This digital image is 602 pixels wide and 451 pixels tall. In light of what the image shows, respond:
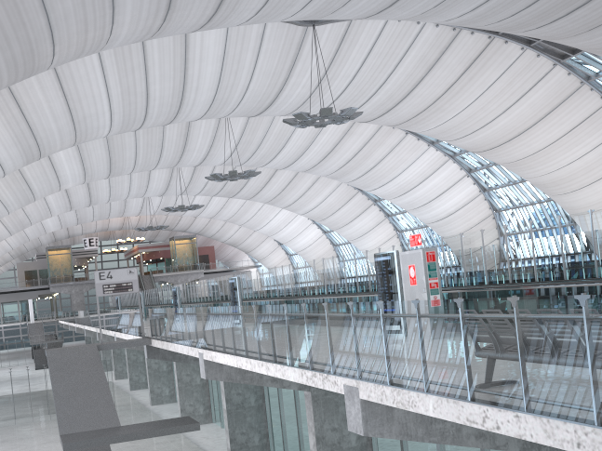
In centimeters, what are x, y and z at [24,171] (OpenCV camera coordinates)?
(-1933, -376, 5760)

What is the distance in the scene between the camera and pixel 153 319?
27683mm

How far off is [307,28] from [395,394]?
3460 centimetres

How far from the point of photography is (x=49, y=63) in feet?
93.9

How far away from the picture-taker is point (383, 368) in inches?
404

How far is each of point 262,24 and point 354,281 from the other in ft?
62.2

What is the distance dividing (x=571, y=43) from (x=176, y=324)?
25.3 meters

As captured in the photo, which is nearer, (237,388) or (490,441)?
(490,441)

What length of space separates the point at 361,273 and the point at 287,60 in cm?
2078

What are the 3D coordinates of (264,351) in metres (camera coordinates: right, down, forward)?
(-0.68, 2.36, 15.23)

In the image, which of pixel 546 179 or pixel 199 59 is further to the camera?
pixel 546 179

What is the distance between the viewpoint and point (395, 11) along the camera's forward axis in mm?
34485

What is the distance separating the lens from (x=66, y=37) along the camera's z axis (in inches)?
1057

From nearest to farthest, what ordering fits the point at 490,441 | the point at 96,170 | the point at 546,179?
the point at 490,441 < the point at 546,179 < the point at 96,170

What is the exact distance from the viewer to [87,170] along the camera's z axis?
202 ft

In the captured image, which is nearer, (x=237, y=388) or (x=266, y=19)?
(x=237, y=388)

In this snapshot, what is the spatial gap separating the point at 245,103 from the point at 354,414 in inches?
1500

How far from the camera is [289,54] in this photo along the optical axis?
144 ft

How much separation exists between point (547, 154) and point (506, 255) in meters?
36.8

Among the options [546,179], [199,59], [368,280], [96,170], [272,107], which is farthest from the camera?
[96,170]

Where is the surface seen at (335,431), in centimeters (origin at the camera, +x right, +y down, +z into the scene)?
(91, 544, 2146)

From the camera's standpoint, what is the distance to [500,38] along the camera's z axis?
45.6 metres

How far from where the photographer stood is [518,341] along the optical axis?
7.45 metres
